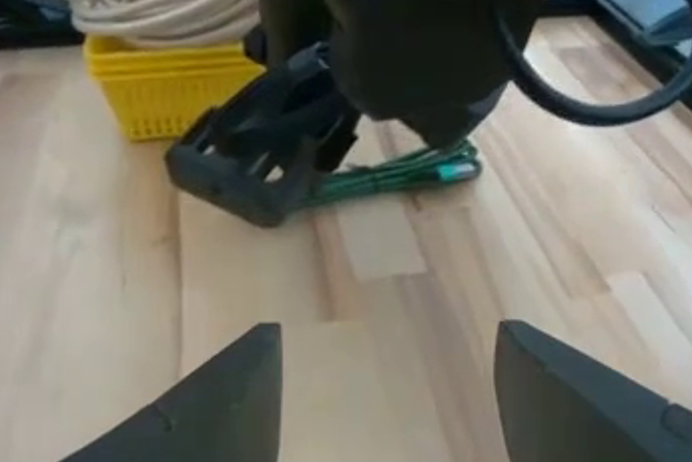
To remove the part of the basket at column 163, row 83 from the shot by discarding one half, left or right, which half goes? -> Left.
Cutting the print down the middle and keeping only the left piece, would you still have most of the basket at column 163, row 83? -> Yes.
